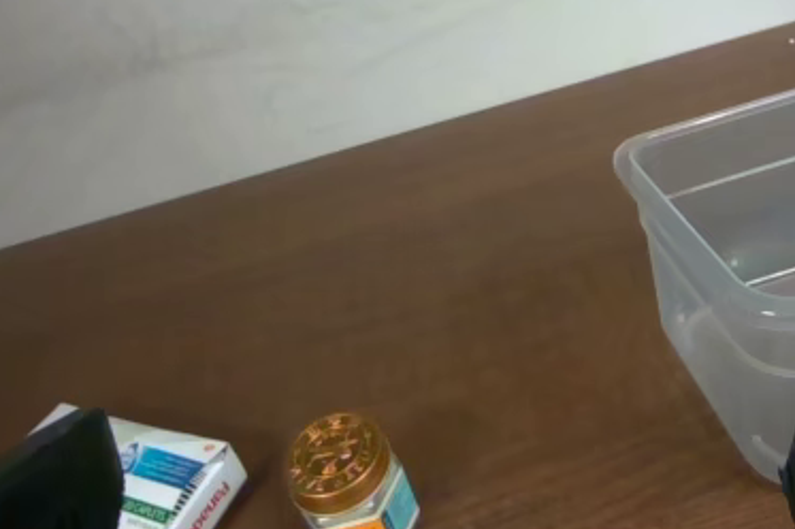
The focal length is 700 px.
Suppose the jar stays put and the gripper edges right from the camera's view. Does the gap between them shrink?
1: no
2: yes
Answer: 1
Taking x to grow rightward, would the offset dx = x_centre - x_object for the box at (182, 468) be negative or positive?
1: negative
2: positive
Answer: 2
